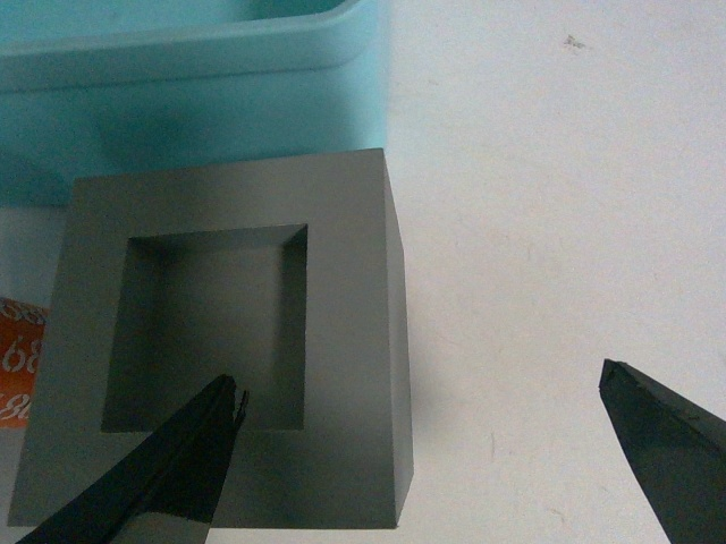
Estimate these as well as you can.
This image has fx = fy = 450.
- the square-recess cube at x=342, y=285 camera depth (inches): 4.4
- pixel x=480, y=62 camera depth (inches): 8.7
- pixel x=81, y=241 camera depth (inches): 4.9
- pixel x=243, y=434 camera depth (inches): 4.1
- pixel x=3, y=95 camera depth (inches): 5.3
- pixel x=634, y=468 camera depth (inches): 3.6
